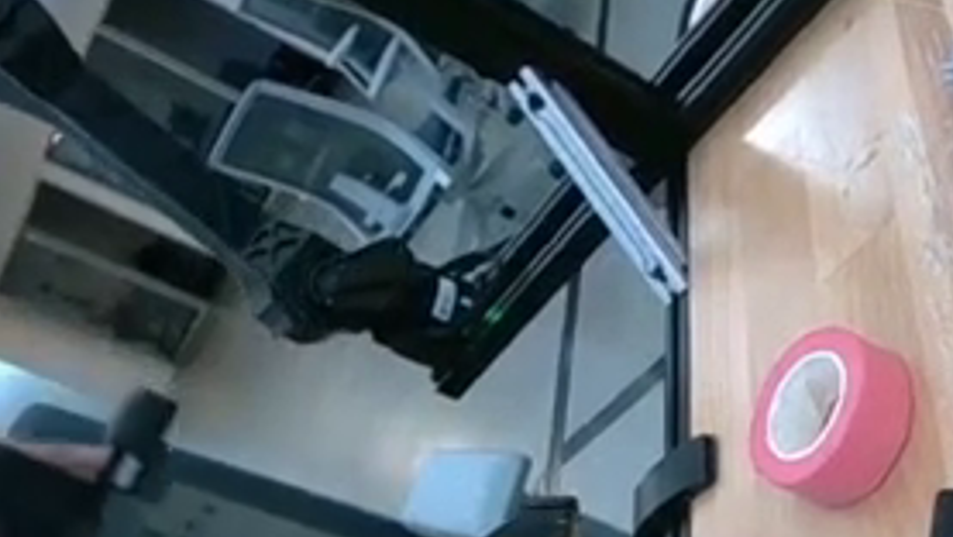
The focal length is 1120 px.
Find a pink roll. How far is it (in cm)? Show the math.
Position in the image: (834, 411)
Edge pixels: (795, 495), (868, 347)
Apparent size = sqrt((868 - 795)^2 + (495 - 347)^2) = 165 px
Actual size: about 5.8 cm
Distance = focal length * actual size / apparent size = 1120 * 5.8 / 165 = 39.4 cm
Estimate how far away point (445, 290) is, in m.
0.80
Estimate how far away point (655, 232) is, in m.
0.60
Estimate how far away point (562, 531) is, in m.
0.09
